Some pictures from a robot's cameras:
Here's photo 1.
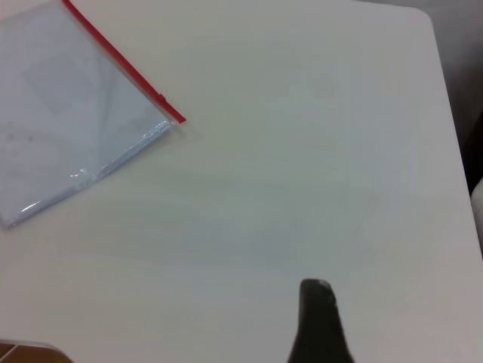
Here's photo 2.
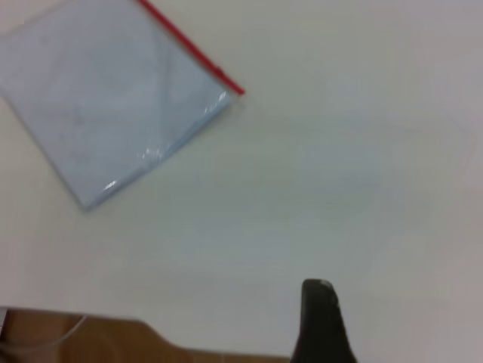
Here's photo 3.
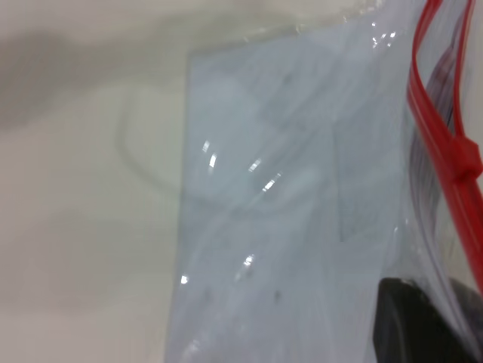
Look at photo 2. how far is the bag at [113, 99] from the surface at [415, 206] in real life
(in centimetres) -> 38.4 cm.
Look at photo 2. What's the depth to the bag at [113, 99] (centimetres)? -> 58.9 cm.
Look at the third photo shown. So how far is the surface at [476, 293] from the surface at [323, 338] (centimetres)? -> 14.9 cm.
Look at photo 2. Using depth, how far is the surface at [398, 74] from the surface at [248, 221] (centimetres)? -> 26.2 cm.
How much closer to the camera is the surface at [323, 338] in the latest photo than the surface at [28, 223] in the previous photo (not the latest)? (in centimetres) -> 28.0 cm.
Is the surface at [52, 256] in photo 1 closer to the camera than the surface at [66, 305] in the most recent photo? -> No.
